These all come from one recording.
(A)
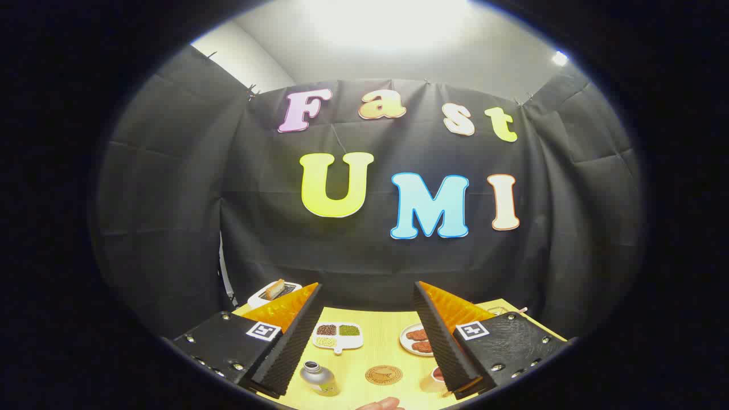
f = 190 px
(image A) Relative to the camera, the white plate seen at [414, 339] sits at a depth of 16 inches.
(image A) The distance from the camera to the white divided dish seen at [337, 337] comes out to 16 inches.
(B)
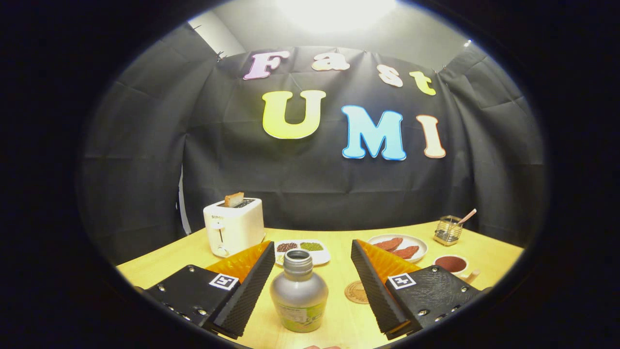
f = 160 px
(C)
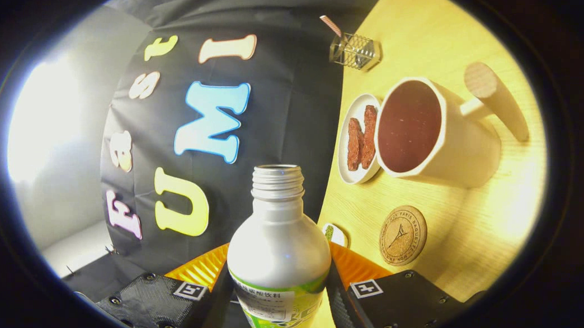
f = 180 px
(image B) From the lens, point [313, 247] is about 18 inches away.
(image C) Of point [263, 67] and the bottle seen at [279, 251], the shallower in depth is the bottle seen at [279, 251].
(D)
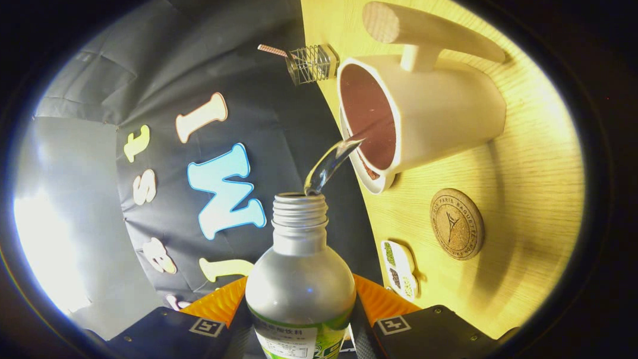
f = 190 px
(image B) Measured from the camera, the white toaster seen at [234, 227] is 13 inches away.
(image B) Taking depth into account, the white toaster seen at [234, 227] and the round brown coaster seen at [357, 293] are 12 inches apart.
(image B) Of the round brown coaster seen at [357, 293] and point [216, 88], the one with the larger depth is point [216, 88].
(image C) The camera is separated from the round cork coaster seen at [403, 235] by 7 inches.
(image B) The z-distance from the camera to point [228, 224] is 13 inches.
